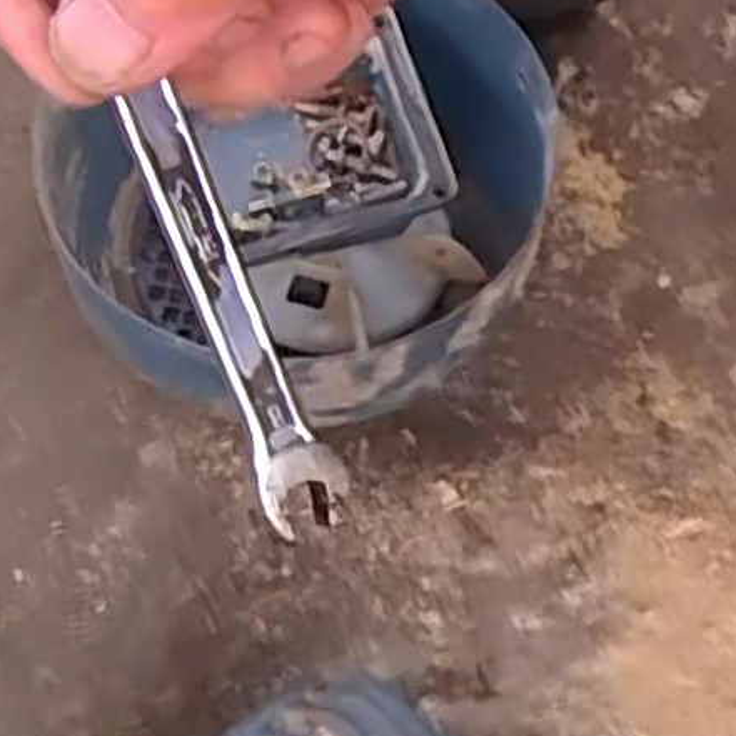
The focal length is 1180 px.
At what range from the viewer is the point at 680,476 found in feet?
1.749

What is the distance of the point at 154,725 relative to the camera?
0.469 metres

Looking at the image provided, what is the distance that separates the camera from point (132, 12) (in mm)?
179

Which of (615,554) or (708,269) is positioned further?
(708,269)

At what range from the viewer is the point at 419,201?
50.8 centimetres

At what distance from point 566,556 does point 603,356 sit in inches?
3.76

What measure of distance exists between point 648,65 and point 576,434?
0.221 m

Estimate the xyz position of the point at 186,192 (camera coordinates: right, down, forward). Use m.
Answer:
(-0.032, -0.031, 0.203)

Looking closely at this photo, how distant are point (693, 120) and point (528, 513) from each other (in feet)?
0.751

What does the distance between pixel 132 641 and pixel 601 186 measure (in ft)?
1.023

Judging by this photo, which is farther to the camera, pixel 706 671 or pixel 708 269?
pixel 708 269

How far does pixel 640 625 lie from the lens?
0.505 meters

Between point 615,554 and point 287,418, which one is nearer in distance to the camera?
point 287,418

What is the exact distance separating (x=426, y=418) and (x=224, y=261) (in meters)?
0.341

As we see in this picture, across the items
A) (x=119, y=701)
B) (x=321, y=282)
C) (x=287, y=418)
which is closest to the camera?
(x=287, y=418)

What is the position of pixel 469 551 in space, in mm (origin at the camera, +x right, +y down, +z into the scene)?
(41, 76, 517)

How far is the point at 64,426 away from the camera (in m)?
0.540

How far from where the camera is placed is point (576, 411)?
546mm

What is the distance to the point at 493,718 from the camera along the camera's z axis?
19.44 inches

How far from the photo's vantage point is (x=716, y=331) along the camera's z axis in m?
0.565

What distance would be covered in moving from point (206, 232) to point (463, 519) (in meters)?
0.334

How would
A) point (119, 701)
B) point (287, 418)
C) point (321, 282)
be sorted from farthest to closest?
point (321, 282), point (119, 701), point (287, 418)

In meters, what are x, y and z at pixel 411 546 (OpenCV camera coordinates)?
(0.017, 0.074, 0.517)
